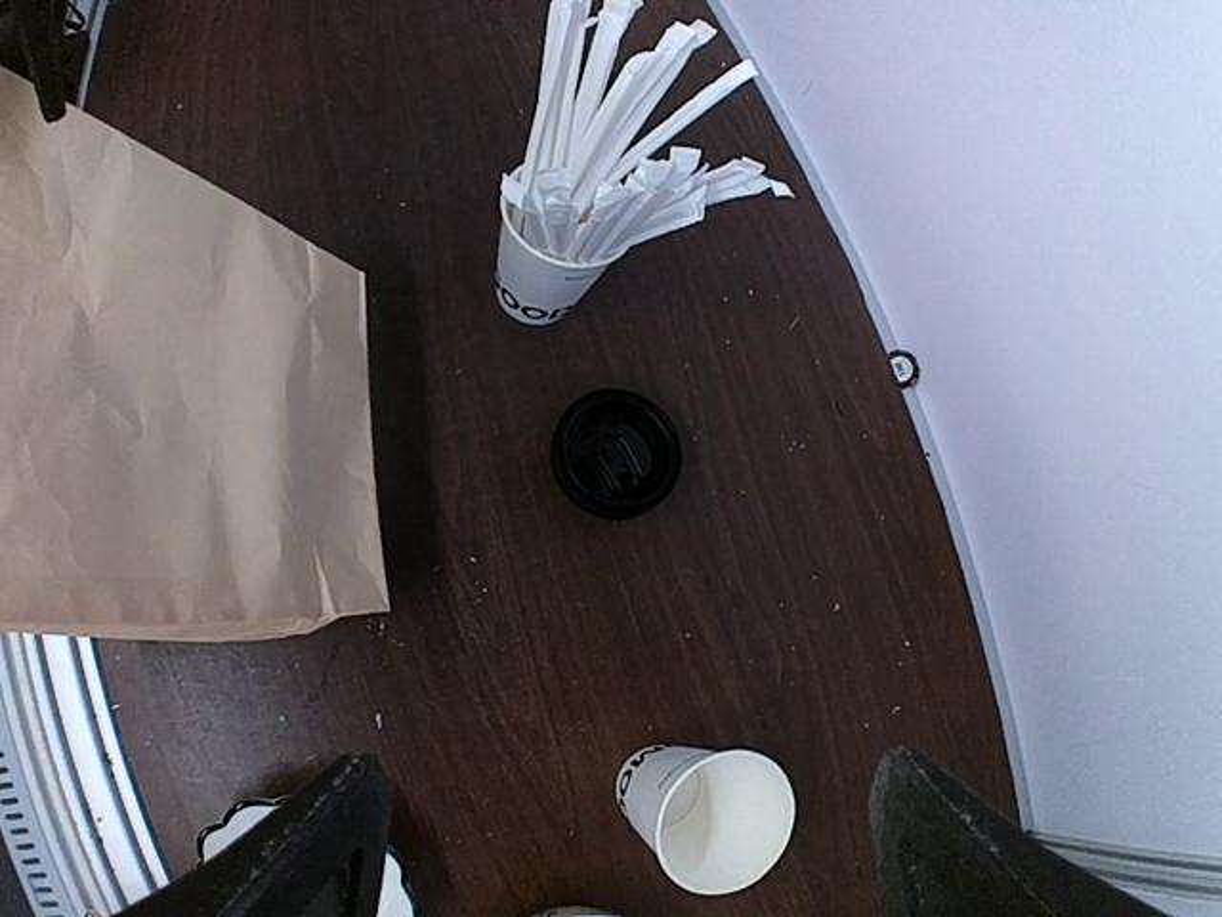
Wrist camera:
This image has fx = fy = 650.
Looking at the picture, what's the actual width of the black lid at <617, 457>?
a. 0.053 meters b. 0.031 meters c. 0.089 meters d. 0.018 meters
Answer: c
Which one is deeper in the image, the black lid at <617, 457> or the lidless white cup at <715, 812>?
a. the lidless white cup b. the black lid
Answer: b
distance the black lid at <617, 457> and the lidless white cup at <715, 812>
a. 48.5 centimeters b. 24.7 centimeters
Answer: b
